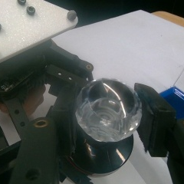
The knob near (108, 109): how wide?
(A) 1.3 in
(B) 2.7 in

(A)

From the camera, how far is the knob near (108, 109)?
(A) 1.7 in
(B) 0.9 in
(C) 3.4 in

(C)

